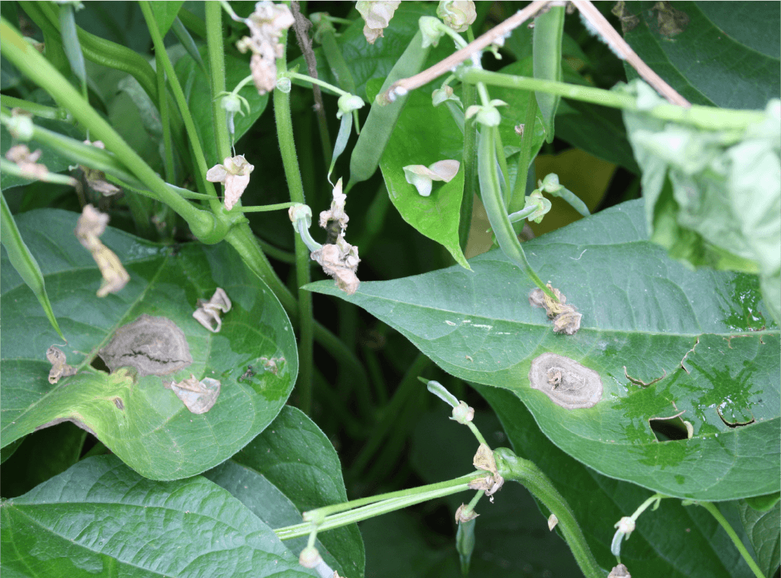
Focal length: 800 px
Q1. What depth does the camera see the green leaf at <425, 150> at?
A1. 23.3 centimetres.

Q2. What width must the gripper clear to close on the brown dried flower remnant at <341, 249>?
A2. 1.2 centimetres.

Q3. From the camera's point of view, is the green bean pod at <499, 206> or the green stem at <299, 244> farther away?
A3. The green stem.

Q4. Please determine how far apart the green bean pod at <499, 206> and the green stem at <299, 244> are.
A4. 7.2 centimetres.

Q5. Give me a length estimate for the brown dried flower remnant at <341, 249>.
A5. 2.9 centimetres.

